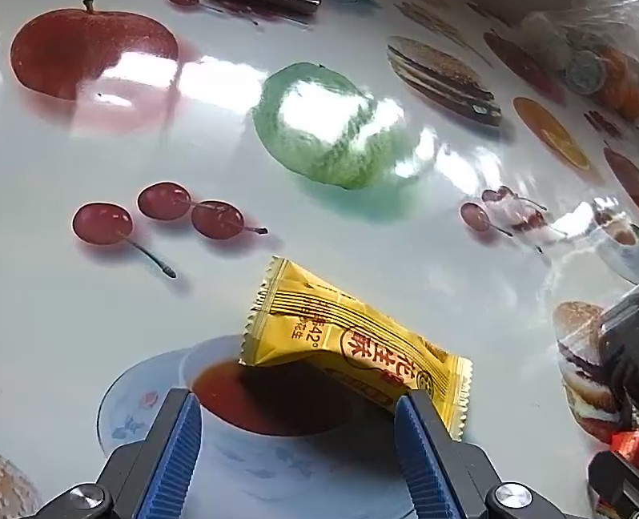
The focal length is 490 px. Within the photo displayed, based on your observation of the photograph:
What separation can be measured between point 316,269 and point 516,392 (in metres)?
0.10

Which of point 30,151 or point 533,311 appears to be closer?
point 30,151

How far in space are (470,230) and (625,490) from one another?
141 millimetres

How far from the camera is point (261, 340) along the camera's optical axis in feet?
0.48

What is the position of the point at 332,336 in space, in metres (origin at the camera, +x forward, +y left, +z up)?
(0.146, -0.004, -0.023)

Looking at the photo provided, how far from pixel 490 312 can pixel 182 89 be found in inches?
6.72

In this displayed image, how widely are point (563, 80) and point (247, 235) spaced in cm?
43.6

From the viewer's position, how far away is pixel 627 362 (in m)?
0.21

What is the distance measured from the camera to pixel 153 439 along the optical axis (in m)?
0.09

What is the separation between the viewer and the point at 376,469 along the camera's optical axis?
0.486ft

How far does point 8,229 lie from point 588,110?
0.50 m

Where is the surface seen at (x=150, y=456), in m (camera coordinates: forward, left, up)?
(0.088, 0.033, -0.039)

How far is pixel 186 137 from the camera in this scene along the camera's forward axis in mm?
193

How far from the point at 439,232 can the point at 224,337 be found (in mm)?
116

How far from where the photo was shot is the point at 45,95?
176mm

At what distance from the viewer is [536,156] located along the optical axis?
0.31 meters

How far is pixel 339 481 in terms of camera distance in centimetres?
14.1

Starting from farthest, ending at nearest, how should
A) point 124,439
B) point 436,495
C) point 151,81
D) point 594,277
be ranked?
1. point 594,277
2. point 151,81
3. point 124,439
4. point 436,495

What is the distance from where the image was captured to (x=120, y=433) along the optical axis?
0.405 ft

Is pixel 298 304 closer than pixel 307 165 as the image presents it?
Yes

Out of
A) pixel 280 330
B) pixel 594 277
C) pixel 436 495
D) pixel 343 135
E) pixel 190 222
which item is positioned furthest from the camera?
pixel 594 277

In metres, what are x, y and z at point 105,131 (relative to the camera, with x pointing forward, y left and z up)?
(0.178, 0.084, 0.051)

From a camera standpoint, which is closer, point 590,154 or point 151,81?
point 151,81
